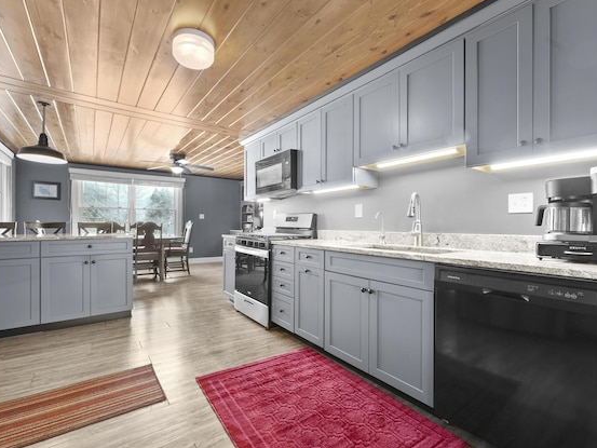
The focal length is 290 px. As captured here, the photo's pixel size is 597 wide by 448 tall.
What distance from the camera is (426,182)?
2.38 meters

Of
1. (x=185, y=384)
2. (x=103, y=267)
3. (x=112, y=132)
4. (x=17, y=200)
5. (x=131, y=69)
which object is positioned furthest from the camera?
(x=17, y=200)

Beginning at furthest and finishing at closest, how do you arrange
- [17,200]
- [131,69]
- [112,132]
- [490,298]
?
[17,200] > [112,132] > [131,69] > [490,298]

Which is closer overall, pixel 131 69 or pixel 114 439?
pixel 114 439

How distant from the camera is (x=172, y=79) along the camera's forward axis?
2537mm

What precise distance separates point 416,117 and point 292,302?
181 centimetres

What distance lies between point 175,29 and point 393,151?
5.74 ft

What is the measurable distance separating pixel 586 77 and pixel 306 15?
149cm

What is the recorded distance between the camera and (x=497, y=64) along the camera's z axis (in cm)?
175

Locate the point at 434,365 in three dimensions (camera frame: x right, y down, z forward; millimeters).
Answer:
(719, 754, 1625)

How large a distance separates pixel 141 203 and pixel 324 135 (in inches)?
219

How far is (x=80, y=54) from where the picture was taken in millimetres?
2115

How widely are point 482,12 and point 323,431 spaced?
2525mm

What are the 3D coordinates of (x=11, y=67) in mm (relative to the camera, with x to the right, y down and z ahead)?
(-2343, -1275, 2257)

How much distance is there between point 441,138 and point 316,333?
1700 mm

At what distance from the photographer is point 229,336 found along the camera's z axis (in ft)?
8.98

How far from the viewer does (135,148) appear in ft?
15.9

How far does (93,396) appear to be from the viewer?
5.71ft

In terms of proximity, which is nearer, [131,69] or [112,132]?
[131,69]

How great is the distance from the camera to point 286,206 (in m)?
3.96

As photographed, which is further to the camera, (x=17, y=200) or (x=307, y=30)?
(x=17, y=200)

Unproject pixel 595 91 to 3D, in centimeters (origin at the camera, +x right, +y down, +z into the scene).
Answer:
(136, -61, 144)

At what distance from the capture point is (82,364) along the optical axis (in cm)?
214
